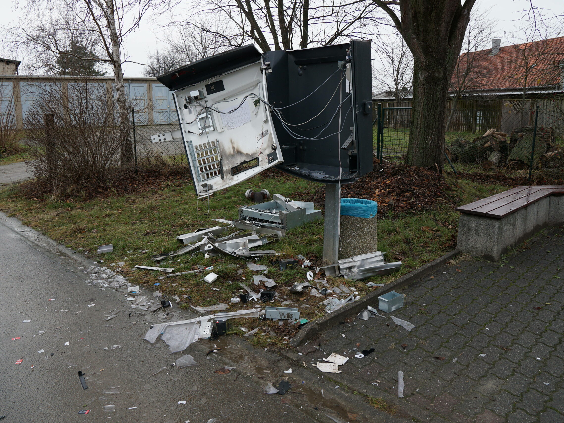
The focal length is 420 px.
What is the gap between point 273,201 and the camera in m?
7.20

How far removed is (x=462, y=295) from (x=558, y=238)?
295cm

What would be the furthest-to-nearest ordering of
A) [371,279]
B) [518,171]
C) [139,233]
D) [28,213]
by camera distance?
[518,171], [28,213], [139,233], [371,279]

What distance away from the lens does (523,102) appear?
55.7ft

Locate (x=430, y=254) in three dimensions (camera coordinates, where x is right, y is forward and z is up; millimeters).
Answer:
(1909, 5498, -558)

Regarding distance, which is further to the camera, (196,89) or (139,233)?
(139,233)

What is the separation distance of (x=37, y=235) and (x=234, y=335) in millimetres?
4824

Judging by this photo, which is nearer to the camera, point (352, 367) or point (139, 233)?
point (352, 367)

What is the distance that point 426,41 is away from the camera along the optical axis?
27.0 ft

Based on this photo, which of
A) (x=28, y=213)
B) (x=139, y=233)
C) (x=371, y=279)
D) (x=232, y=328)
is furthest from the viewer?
(x=28, y=213)

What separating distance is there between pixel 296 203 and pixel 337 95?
9.28ft

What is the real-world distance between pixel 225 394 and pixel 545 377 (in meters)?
2.33

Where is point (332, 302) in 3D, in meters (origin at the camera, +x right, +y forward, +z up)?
(0.50, 4.23, -0.90)

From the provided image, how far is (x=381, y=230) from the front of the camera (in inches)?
253

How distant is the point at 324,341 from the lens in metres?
3.62

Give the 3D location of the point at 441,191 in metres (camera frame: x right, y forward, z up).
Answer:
(2.94, 7.89, 0.37)

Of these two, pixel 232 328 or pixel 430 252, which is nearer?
pixel 232 328

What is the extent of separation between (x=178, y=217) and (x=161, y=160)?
15.9ft

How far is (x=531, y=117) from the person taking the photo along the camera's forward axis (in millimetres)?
12346

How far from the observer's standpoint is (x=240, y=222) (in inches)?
261

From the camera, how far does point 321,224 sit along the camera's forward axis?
6702 mm

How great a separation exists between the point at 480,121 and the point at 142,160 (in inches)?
766

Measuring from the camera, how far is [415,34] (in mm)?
8321
